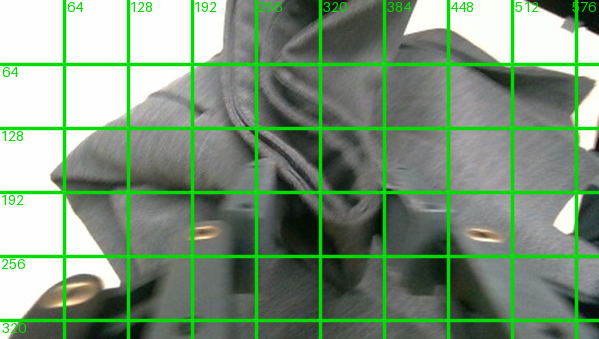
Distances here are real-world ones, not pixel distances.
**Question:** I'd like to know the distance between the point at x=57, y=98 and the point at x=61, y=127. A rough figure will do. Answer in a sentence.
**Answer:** The vector from the point at x=57, y=98 to the point at x=61, y=127 has a length of 1 in.

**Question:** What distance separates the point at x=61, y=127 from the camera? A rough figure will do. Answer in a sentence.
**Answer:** In this image, the depth of the point at x=61, y=127 is roughly 7 in.

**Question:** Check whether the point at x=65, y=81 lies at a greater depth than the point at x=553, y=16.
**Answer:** No.

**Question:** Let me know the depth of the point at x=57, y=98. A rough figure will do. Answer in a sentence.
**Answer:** The camera is separated from the point at x=57, y=98 by 8 in.

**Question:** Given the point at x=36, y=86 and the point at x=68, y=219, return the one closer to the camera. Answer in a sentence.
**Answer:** Of the point at x=36, y=86 and the point at x=68, y=219, nearest the camera position is the point at x=68, y=219.

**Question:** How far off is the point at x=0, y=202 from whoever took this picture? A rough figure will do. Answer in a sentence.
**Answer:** In camera coordinates, the point at x=0, y=202 has a depth of 6 in.

